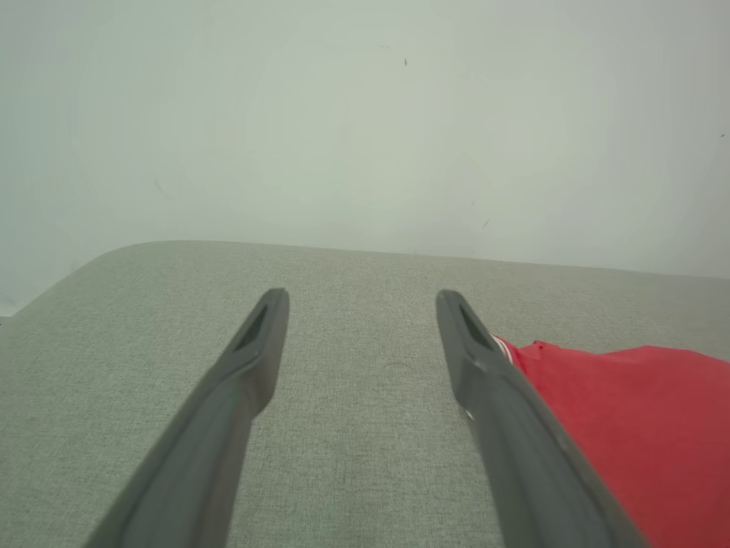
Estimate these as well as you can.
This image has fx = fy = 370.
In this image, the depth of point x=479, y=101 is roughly 58.9 centimetres.
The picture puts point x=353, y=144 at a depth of 61.2 centimetres.
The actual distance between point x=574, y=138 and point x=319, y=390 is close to 60.7 centimetres.
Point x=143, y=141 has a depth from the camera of 59.6 centimetres.
